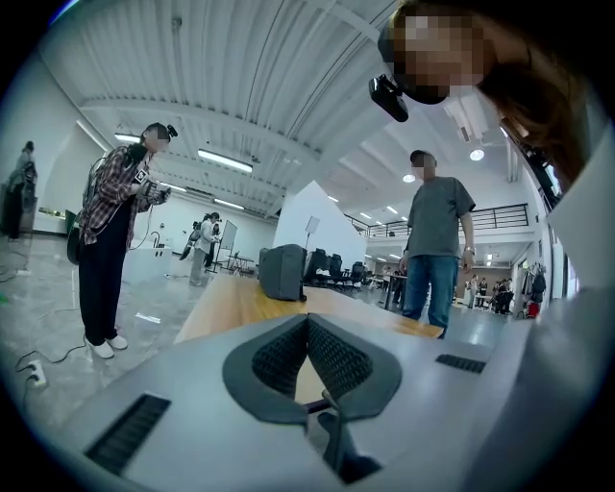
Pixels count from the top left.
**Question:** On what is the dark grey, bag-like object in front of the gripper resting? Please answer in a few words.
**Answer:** On a wooden tabletop.

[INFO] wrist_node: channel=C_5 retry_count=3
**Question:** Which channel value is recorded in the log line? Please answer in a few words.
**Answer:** C_5

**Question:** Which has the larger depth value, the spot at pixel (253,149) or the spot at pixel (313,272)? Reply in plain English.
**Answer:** The more distant is the spot at pixel (313,272).

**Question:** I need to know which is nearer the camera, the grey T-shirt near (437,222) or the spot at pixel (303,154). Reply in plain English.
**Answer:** The grey T-shirt near (437,222) is nearer the lens.

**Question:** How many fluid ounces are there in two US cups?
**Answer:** There are 16 US fluid ounces in two US cups.

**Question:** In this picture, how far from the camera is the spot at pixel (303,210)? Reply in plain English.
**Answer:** Depth: 4.05 meters.

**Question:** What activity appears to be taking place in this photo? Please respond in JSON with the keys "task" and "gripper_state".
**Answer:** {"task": "people appear to be operating or demonstrating a gripper at a table", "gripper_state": "not holding any visible object"}

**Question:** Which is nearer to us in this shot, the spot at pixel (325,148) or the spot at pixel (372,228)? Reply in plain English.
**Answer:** Should be the spot at pixel (325,148).

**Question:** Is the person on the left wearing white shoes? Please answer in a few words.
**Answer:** Yes, white shoes.

